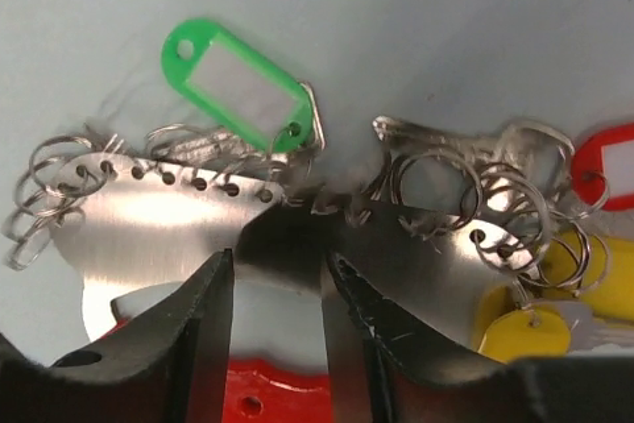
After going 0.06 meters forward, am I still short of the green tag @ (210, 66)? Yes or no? No.
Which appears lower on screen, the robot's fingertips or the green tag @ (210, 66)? The robot's fingertips.
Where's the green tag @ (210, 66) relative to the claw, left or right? Left.
